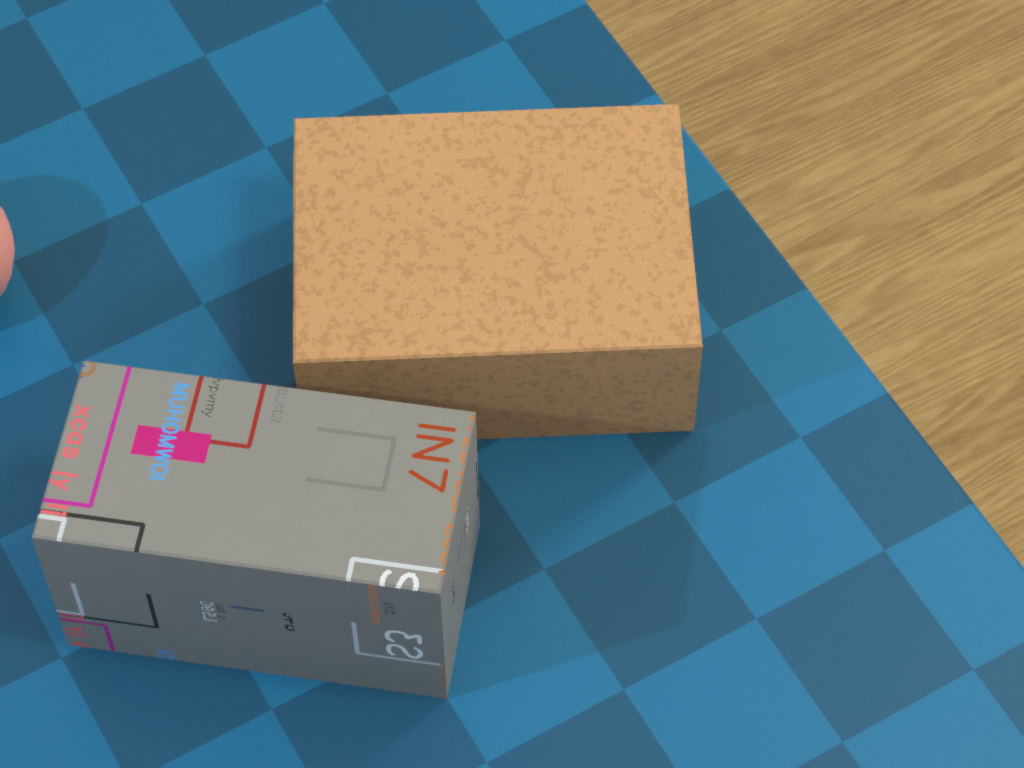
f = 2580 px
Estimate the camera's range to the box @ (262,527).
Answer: 77.9 cm or so.
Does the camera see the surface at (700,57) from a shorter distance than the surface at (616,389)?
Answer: No.
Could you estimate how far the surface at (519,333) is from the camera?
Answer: Close to 84.0 cm.
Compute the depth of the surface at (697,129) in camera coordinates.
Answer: Roughly 202.5 cm from the viewpoint.
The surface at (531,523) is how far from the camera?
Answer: 86.4 cm.
